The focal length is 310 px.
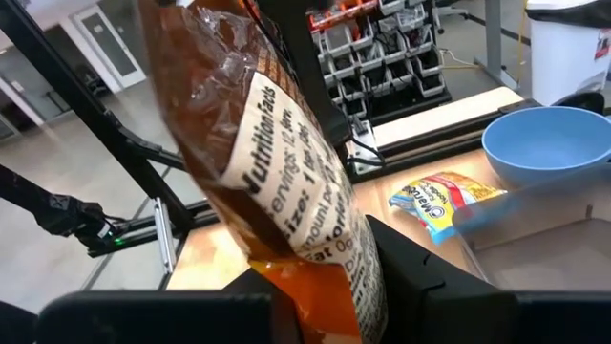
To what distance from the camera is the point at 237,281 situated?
62 mm

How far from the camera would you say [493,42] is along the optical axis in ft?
7.197

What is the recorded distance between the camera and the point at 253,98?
56mm

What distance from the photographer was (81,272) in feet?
7.136

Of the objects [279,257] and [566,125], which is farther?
[566,125]

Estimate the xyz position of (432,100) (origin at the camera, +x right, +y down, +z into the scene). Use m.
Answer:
(0.865, -0.501, 2.112)

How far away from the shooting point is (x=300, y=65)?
1.451 feet

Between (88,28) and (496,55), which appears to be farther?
(88,28)

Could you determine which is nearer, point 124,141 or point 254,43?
point 254,43

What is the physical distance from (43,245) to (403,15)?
3.460 metres

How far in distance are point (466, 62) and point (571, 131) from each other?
247.6 cm

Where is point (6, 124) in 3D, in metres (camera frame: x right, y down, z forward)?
(-4.299, -0.701, 4.364)

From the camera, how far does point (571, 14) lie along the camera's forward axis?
58.56 inches

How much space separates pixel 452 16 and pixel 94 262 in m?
4.029

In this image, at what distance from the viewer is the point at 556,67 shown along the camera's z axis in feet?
5.489

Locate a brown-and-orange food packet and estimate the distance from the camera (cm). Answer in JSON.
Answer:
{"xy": [278, 182], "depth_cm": 5.3}

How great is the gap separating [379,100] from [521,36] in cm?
141.2

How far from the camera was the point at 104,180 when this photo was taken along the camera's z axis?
119.92 inches
